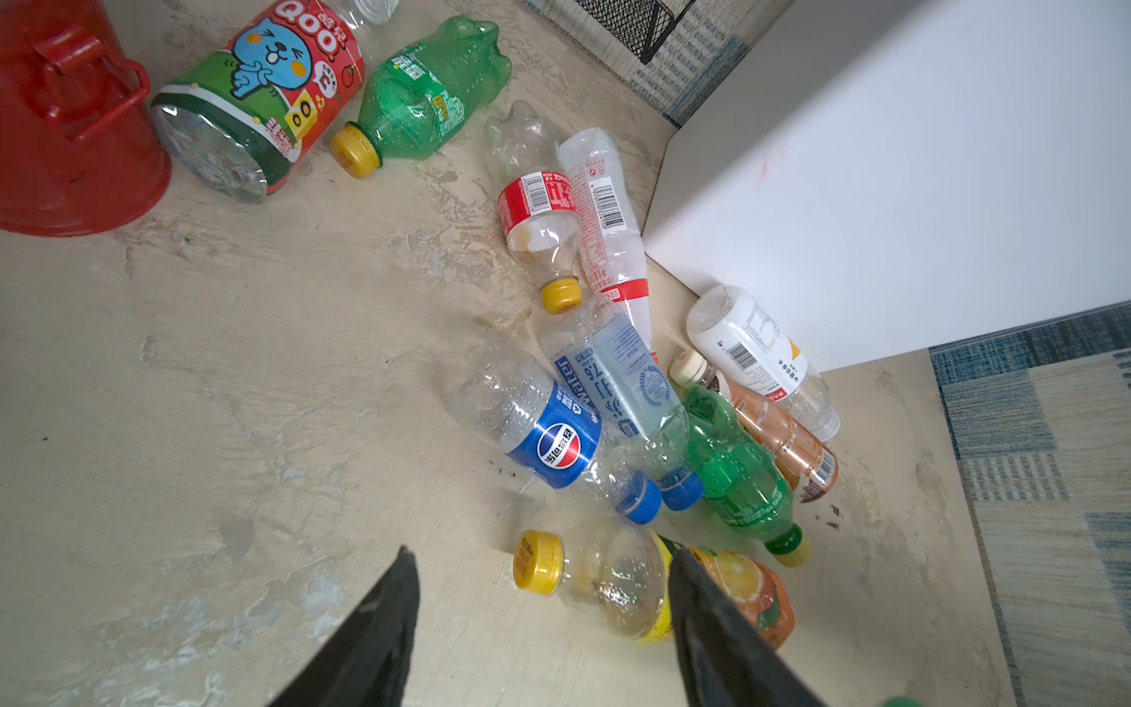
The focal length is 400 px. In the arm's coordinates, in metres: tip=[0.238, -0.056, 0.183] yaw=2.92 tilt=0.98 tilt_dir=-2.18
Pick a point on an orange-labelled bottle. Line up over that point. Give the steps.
Orange-labelled bottle: pixel (617, 581)
Going straight down, the gripper lands at: (406, 544)
Gap right in the picture ≈ 0.117 m
Gap up in the picture ≈ -0.020 m
Picture right, in the arm's axes = (cos(yaw), sin(yaw)) = (cos(2.92), sin(2.92)) = (-0.976, 0.220)
Picture up, in the arm's axes = (-sin(yaw), cos(yaw)) = (-0.220, -0.976)
Move = gap right × picture right + gap up × picture up = 0.117 × (-0.976, 0.220) + (-0.020) × (-0.220, -0.976) = (-0.110, 0.045) m
New position = tip + move = (0.238, -0.056) + (-0.110, 0.045) = (0.128, -0.011) m
Length of the move = √((-0.110)² + 0.045²) = 0.119 m
Already lined up (within 0.02 m)? 0.119 ≥ 0.02, so no
